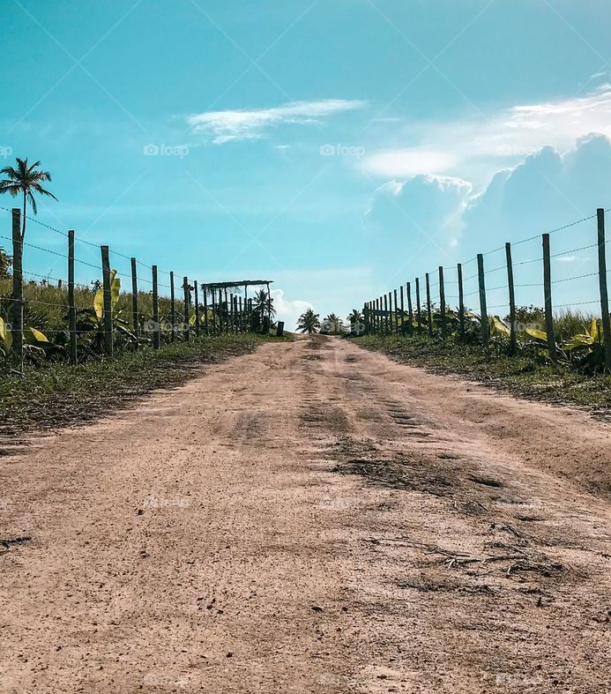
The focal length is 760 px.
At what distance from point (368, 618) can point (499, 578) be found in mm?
592

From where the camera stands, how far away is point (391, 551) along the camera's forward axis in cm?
295

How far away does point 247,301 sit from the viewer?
42058 millimetres

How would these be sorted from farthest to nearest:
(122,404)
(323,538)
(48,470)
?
(122,404) → (48,470) → (323,538)

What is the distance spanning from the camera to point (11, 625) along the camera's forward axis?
2.33m

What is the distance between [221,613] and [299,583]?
0.34 metres

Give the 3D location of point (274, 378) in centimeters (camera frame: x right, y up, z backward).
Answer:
(-43, -45, -1059)

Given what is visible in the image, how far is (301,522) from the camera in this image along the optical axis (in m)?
3.33

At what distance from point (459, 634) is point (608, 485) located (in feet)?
7.67

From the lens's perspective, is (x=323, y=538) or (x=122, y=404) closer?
(x=323, y=538)

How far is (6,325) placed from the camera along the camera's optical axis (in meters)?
10.4

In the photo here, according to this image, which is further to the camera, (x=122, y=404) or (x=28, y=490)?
(x=122, y=404)

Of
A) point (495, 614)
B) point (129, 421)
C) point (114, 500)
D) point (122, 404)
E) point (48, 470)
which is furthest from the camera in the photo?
point (122, 404)

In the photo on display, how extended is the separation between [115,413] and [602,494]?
4.62 m

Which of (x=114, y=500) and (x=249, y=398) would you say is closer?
(x=114, y=500)

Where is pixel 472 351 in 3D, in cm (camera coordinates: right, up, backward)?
(359, -10, -1632)

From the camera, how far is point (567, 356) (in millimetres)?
11338

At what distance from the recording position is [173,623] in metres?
2.34

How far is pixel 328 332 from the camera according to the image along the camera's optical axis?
76723 millimetres

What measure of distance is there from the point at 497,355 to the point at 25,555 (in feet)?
40.4

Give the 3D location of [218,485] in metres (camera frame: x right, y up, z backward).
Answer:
(-0.46, -0.74, -4.04)

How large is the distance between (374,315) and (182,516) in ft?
141

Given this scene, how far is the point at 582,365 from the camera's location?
10245 millimetres
